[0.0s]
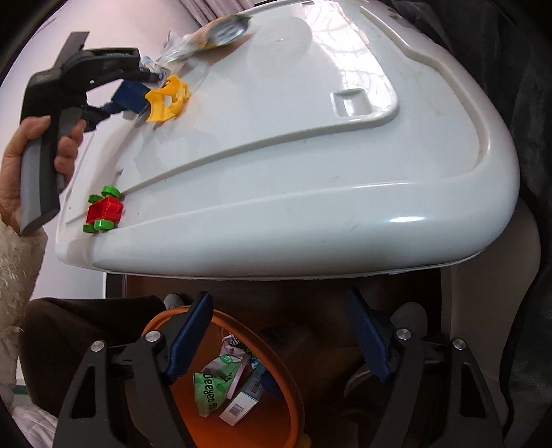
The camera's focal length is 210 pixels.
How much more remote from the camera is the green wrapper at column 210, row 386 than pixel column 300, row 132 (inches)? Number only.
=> 5.9
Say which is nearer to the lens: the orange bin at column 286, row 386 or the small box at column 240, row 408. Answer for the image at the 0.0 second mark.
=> orange bin
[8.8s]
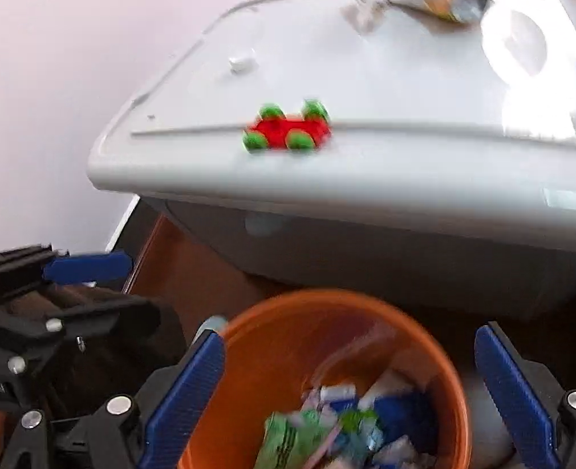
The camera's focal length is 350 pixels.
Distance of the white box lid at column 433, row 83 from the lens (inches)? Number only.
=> 10.0
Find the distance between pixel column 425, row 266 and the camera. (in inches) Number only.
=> 13.2
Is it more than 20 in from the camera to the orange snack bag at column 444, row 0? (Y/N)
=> N
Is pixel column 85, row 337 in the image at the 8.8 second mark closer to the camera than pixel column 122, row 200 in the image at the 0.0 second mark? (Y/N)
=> Y
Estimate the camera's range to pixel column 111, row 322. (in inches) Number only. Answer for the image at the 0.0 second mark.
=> 12.7
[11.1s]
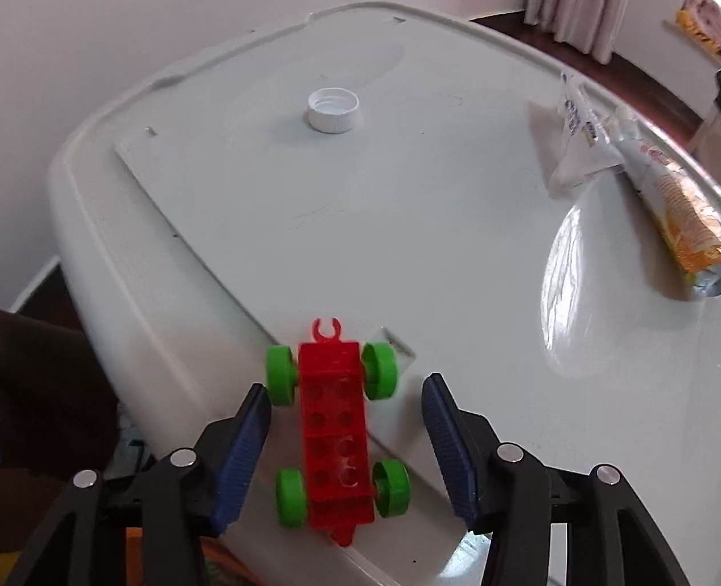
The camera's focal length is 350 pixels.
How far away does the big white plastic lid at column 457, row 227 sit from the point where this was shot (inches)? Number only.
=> 6.5
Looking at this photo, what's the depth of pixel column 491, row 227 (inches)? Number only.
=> 6.5
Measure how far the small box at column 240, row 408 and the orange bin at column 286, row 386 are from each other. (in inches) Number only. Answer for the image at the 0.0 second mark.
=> 7.5
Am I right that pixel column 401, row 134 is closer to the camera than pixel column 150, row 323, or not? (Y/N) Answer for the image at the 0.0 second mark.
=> Y
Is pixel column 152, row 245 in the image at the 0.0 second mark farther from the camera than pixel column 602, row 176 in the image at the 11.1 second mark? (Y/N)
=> N
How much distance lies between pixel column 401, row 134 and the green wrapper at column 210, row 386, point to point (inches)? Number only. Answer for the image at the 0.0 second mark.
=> 14.9
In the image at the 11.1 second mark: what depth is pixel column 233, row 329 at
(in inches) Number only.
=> 5.4
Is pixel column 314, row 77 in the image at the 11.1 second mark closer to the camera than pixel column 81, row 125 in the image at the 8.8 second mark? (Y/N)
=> Y
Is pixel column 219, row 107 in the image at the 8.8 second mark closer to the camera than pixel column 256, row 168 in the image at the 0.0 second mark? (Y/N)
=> N
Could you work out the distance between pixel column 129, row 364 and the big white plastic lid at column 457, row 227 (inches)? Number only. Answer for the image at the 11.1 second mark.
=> 6.5
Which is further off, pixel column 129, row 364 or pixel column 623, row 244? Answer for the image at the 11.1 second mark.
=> pixel column 623, row 244
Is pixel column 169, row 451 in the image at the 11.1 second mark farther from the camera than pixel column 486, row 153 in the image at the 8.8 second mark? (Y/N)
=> N
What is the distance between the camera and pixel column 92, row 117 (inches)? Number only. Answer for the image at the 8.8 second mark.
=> 25.3
